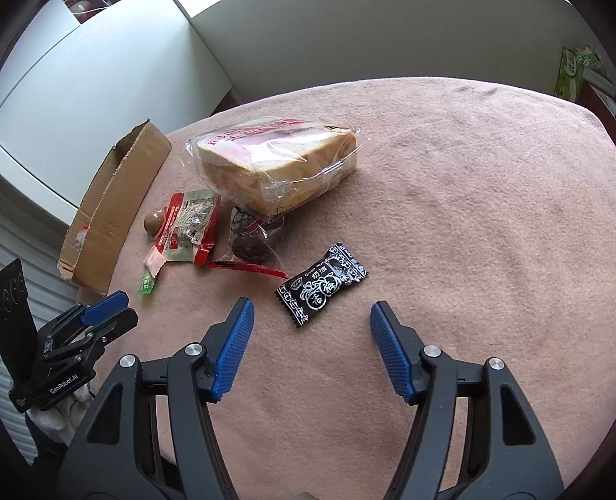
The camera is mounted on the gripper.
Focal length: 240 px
Is the camera more than 400 millimetres away from the box at (115, 207)? Yes or no?
No

what is distance of the black candy at (321, 289) to the camera
Answer in mm.
Approximately 133 millimetres

the camera and pixel (129, 199) more than 400 millimetres apart? Yes or no?
No

What's the depth of pixel (338, 136) in this frame? Answer in mm.
Approximately 136 millimetres

